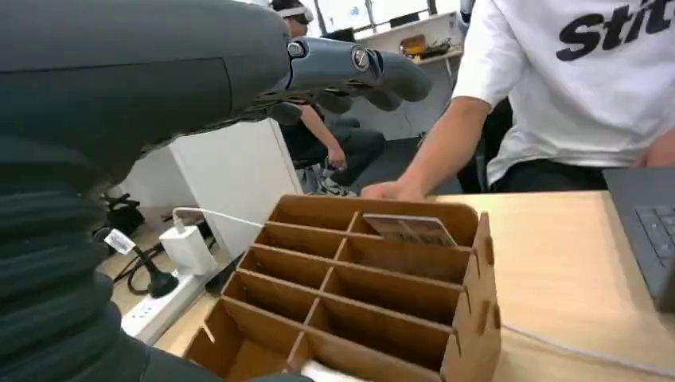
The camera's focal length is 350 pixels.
Question: Depth reading at the surface at [525, 68]?
1) 73 centimeters
2) 37 centimeters
Answer: 1

Question: How much distance separates the camera from the surface at [497, 63]?
1) 132 centimeters
2) 69 centimeters
Answer: 2

Question: Please compute the straight-line distance between the surface at [461, 126] and the surface at [535, 51].
1) 10 centimeters
2) 2 centimeters
3) 5 centimeters
4) 22 centimeters
Answer: 4

